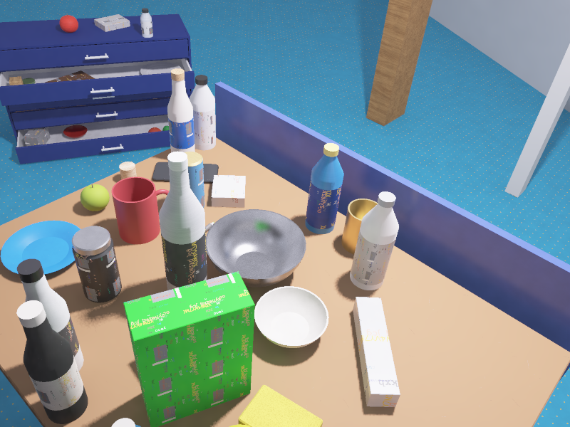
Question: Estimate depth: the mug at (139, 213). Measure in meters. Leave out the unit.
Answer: 1.015

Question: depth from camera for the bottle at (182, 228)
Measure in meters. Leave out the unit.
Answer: 0.841

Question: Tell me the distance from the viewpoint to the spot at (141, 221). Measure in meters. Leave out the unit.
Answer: 1.030

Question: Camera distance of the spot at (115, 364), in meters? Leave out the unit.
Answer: 0.852

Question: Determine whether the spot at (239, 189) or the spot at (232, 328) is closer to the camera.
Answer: spot at (232, 328)

